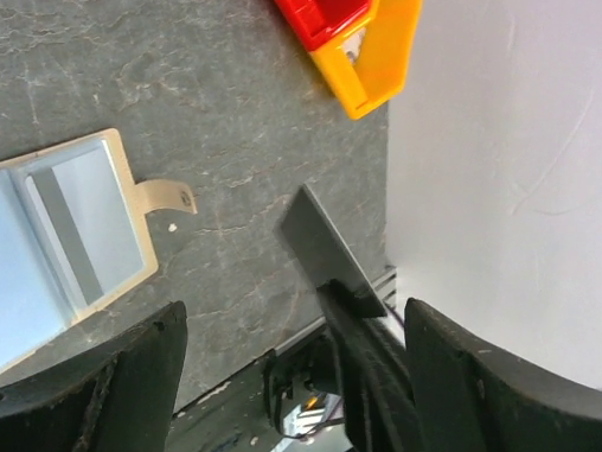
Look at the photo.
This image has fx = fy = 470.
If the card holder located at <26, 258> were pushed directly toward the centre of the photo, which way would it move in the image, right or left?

right

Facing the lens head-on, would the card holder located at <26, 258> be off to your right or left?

right

